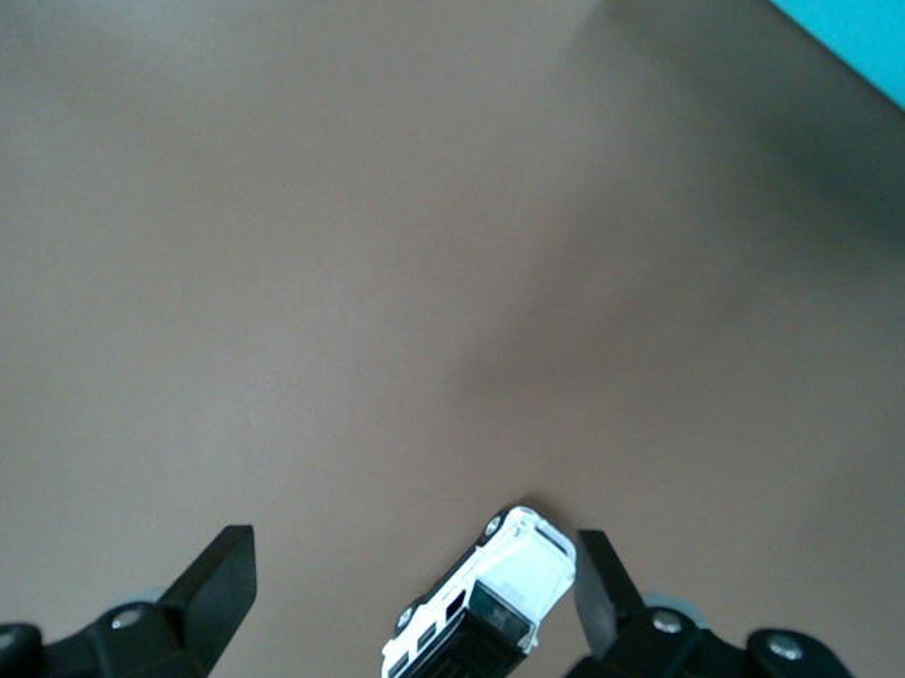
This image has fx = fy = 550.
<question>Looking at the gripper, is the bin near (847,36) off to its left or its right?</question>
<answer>right</answer>
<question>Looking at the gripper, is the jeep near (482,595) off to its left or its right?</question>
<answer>right</answer>
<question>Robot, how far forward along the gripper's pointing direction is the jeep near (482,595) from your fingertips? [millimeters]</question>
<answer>113 millimeters</answer>
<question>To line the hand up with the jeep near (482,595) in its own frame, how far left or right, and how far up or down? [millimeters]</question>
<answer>26 millimeters right, 87 millimeters down</answer>
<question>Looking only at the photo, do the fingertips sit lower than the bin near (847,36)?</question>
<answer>yes</answer>
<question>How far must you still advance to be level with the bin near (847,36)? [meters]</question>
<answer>0.112 meters</answer>
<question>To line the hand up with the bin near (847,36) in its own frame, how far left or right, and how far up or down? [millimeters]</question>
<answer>196 millimeters right, 191 millimeters up</answer>
